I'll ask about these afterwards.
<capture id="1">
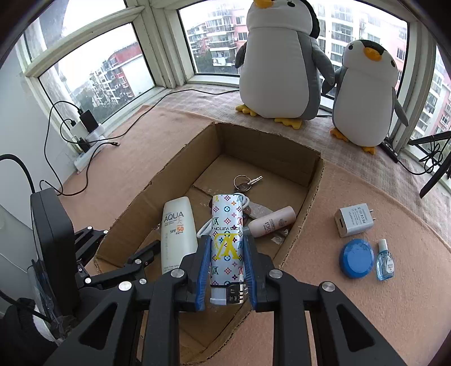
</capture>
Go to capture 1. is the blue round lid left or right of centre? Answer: Right.
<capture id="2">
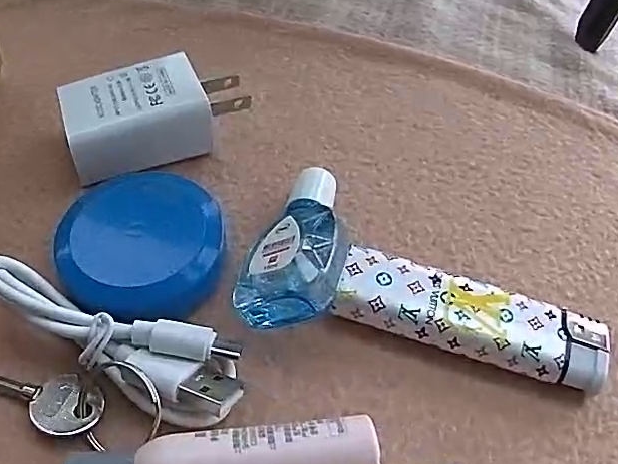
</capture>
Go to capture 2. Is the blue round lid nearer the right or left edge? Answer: Left.
